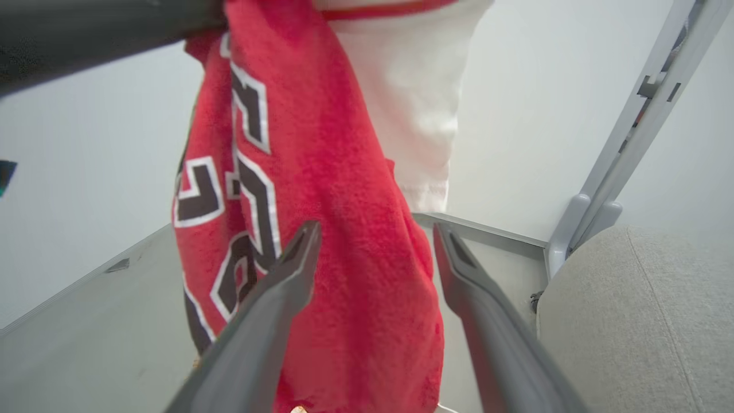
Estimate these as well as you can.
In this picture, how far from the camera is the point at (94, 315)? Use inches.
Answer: 22.3in
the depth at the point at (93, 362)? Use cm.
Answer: 49.0cm
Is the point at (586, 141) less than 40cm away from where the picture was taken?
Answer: no
